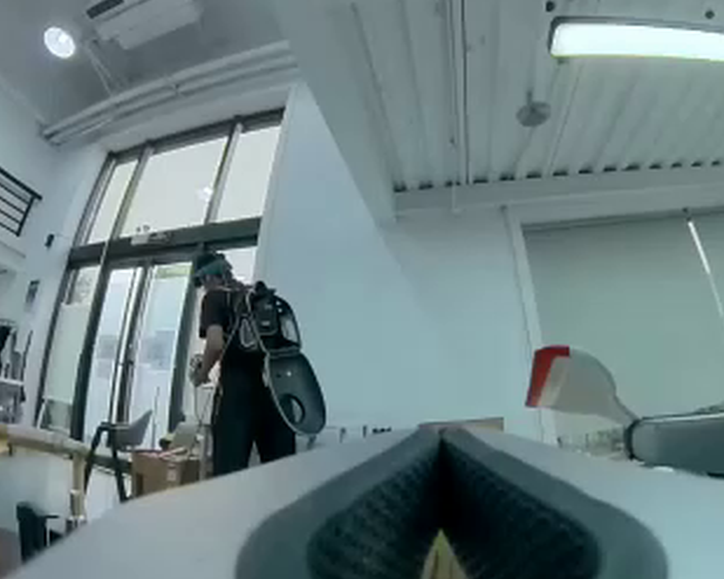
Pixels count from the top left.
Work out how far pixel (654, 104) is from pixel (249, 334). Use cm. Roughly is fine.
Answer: 305
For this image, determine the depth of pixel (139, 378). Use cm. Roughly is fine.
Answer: 367
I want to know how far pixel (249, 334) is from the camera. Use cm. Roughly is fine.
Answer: 182
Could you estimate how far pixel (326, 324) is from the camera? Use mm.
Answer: 2903
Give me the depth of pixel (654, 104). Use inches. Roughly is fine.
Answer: 69
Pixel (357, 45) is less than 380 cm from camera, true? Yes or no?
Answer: Yes
